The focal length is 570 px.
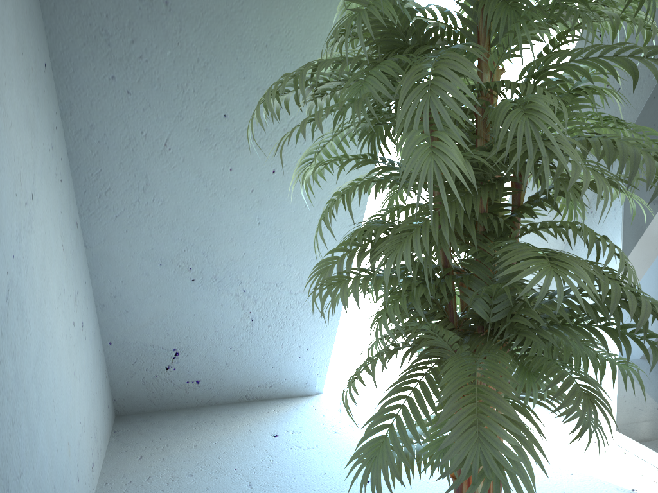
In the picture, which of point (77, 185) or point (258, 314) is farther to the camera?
point (258, 314)

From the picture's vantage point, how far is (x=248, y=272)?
2.49m

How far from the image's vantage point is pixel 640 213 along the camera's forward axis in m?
2.38

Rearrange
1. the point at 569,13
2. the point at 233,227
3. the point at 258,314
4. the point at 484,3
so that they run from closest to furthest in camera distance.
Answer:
1. the point at 569,13
2. the point at 484,3
3. the point at 233,227
4. the point at 258,314

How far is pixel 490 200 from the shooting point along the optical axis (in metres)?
1.32

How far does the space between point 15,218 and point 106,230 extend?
92 centimetres

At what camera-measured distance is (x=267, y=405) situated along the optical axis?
10.2ft

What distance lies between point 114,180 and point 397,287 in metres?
1.13

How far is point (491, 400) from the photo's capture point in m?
0.99

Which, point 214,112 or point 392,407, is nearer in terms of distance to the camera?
point 392,407

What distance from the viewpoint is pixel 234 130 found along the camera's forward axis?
2012 millimetres

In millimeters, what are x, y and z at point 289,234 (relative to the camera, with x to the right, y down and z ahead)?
(-166, -50, 2398)

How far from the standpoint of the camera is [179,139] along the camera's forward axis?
6.53 feet

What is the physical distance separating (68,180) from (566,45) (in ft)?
6.10

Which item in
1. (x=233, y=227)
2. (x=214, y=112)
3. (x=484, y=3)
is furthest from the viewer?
(x=233, y=227)

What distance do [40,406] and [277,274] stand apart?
4.10 ft

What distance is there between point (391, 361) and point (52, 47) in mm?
2701

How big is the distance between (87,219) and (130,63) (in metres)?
0.65

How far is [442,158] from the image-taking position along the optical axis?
96cm

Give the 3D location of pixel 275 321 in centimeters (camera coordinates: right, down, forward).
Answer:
(-26, 37, 276)

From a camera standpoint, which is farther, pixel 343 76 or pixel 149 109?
pixel 149 109

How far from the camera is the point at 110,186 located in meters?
2.05

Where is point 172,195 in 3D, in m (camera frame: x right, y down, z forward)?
(-0.59, -0.19, 2.14)
